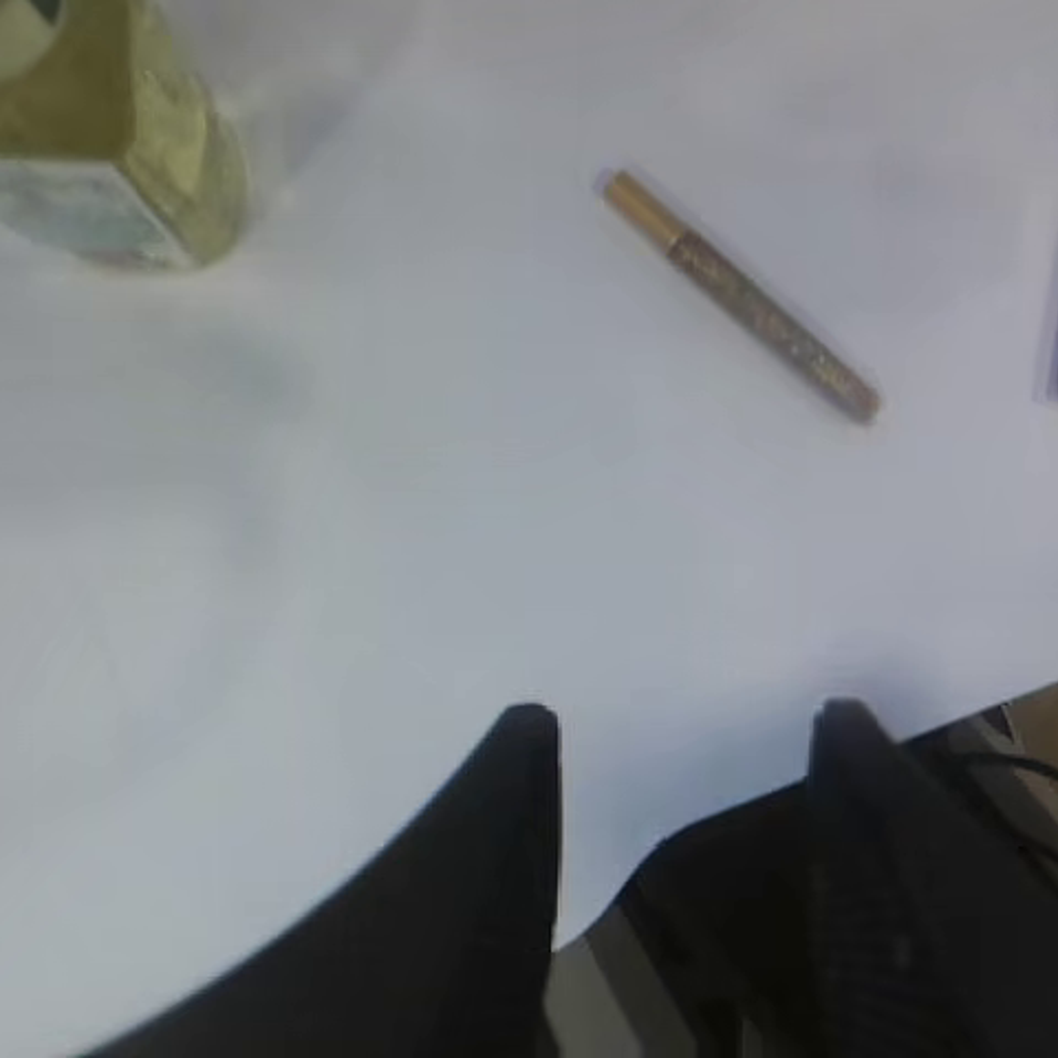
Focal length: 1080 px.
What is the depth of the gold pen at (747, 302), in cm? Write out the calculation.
Real size ≈ 12.7 cm
Endpoints: (610, 181), (873, 415)
Size in the image = sqrt((873 - 610)^2 + (415 - 181)^2) = 352 px
Distance = focal length * real size / size in the image = 1080 * 12.7 / 352 = 39.0 cm
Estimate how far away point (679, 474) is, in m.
0.396
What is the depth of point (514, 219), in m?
0.384
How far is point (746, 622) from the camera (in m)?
0.401
